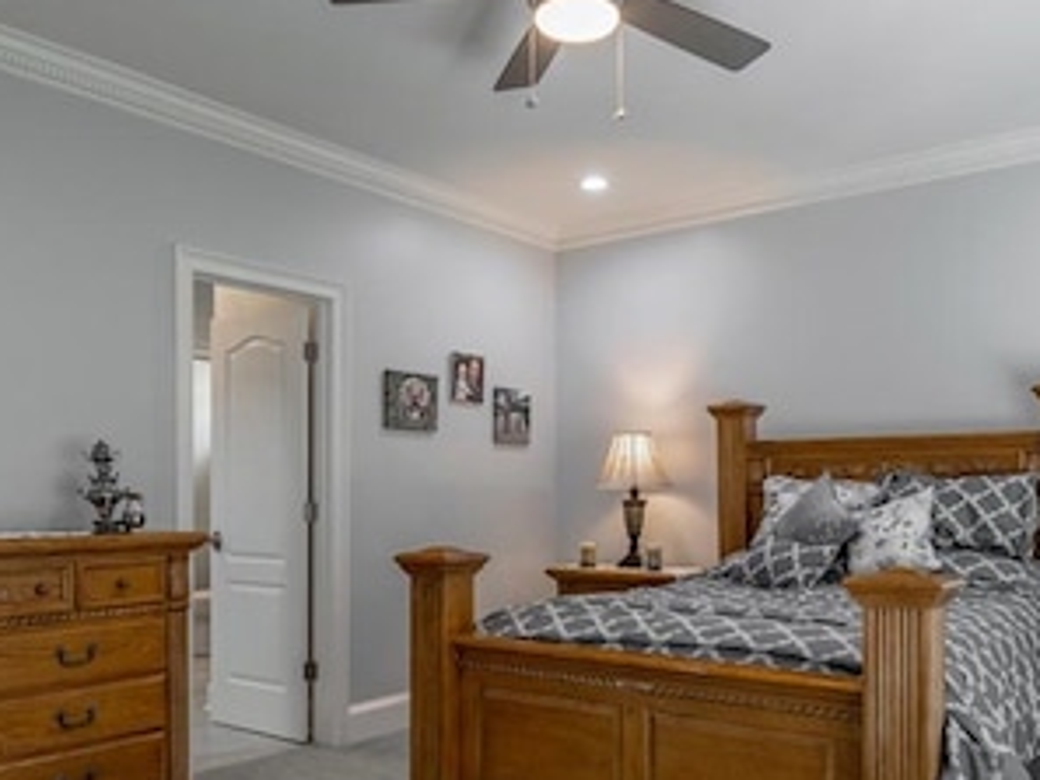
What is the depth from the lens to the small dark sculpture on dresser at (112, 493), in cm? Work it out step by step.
Edge pixels: (97, 438), (128, 533)
Physical size across the line of sight ≈ 33.9 cm
Apparent size = √((128 − 97)² + (533 − 438)²) = 100 px
Focal length ≈ 1010 px
Depth = focal length × physical size / apparent size = 1010 × 33.9 / 100 = 342.4 cm
